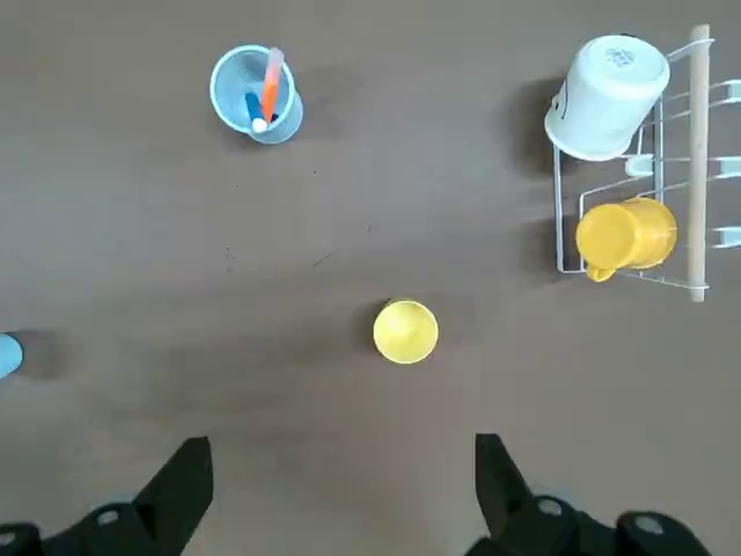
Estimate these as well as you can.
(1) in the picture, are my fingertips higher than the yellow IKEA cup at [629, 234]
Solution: No.
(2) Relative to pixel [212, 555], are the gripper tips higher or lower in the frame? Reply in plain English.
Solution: The gripper tips are higher in the frame.
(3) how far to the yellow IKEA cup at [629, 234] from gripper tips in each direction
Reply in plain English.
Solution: For the tool tip to get to the yellow IKEA cup at [629, 234], move it 10.1 inches to the right, 2.6 inches up and 11.2 inches forward.
